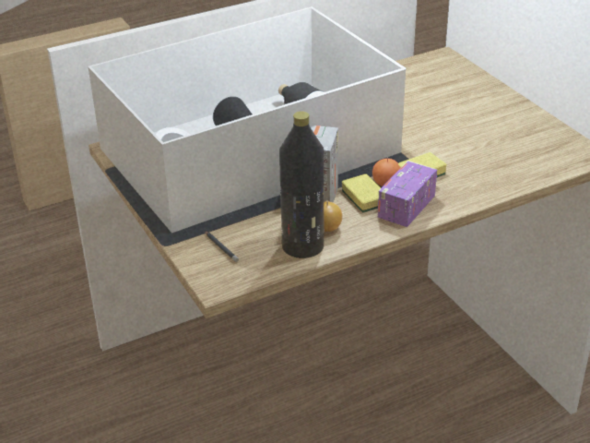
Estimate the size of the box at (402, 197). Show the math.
Physical span ≈ 15.2 cm
Opposite edges: (384, 218), (429, 168)
Span in the image = √((429 - 384)² + (218 - 168)²) = 67 px
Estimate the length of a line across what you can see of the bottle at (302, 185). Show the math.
Physical span ≈ 8.5 cm
Opposite edges: (280, 185), (324, 185)
Span in the image = 324 - 280 = 44 px
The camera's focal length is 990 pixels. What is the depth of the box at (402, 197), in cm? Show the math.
Distance from the camera = focal length · physical span / span in the image = 990 · 15.2 / 67 = 224.6 cm
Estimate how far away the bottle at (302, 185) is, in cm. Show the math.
Distance from the camera = focal length · physical span / span in the image = 990 · 8.5 / 44 = 191.2 cm
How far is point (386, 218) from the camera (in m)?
2.134
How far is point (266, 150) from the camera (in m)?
2.136
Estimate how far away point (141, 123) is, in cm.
205.5
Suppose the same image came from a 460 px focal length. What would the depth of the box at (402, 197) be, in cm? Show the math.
Distance from the camera = focal length · physical span / span in the image = 460 · 15.2 / 67 = 104.4 cm
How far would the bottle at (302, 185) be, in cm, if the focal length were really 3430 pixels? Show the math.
Distance from the camera = focal length · physical span / span in the image = 3430 · 8.5 / 44 = 662.6 cm
